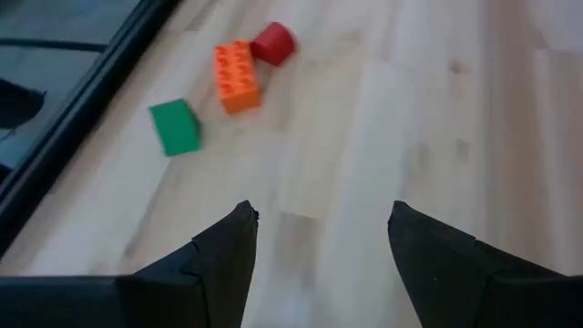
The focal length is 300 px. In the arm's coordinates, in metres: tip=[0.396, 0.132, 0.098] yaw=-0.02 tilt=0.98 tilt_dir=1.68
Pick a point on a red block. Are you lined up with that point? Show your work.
Red block: at (272, 42)
Where the gripper would land if lowered vertically: (337, 277)
Offset right in the image ≈ -0.038 m
Offset up in the image ≈ 0.191 m
Image right, in the arm's axes = (cos(yaw), sin(yaw)) = (cos(-0.02), sin(-0.02)) = (1.000, -0.020)
Image up, in the arm's axes = (-sin(yaw), cos(yaw)) = (0.020, 1.000)
Move = offset right × image right + offset up × image up = -0.038 × (1.000, -0.020) + 0.191 × (0.020, 1.000) = (-0.034, 0.192) m
Target = tip + move = (0.396, 0.132) + (-0.034, 0.192) = (0.362, 0.324) m
Distance to move = √((-0.034)² + 0.192²) = 0.195 m
Lined up (within 0.02 m)? 0.195 ≥ 0.02, so no
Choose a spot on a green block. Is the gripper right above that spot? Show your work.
Green block: at (174, 127)
Where the gripper would land if lowered vertically: (337, 277)
Offset right in the image ≈ -0.115 m
Offset up in the image ≈ 0.111 m
Image right, in the arm's axes = (cos(yaw), sin(yaw)) = (cos(-0.02), sin(-0.02)) = (1.000, -0.020)
Image up, in the arm's axes = (-sin(yaw), cos(yaw)) = (0.020, 1.000)
Move = offset right × image right + offset up × image up = -0.115 × (1.000, -0.020) + 0.111 × (0.020, 1.000) = (-0.113, 0.113) m
Target = tip + move = (0.396, 0.132) + (-0.113, 0.113) = (0.283, 0.245) m
Distance to move = √((-0.113)² + 0.113²) = 0.160 m
Lined up (within 0.02 m)? 0.160 ≥ 0.02, so no
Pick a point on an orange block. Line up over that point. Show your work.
Orange block: at (236, 76)
Where the gripper would land if lowered vertically: (337, 277)
Offset right in the image ≈ -0.067 m
Offset up in the image ≈ 0.153 m
Image right, in the arm's axes = (cos(yaw), sin(yaw)) = (cos(-0.02), sin(-0.02)) = (1.000, -0.020)
Image up, in the arm's axes = (-sin(yaw), cos(yaw)) = (0.020, 1.000)
Move = offset right × image right + offset up × image up = -0.067 × (1.000, -0.020) + 0.153 × (0.020, 1.000) = (-0.064, 0.154) m
Target = tip + move = (0.396, 0.132) + (-0.064, 0.154) = (0.332, 0.286) m
Distance to move = √((-0.064)² + 0.154²) = 0.167 m
Lined up before moving (within 0.02 m)? 0.167 ≥ 0.02, so no
